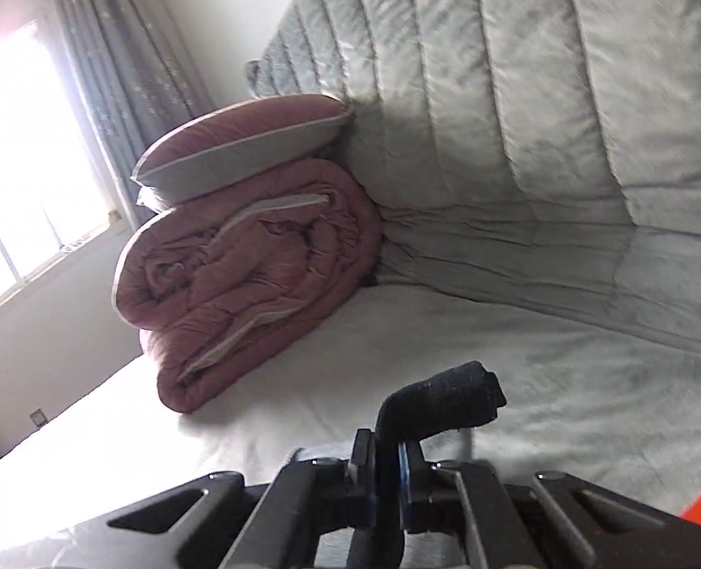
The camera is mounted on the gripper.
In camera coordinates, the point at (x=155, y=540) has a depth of 60 mm.
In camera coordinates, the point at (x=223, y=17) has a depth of 1536 mm.
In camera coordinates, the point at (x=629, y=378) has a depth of 321 mm.
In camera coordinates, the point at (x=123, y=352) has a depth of 2204 mm.
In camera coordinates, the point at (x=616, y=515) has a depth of 66 mm.
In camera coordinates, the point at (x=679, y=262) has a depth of 330 mm.
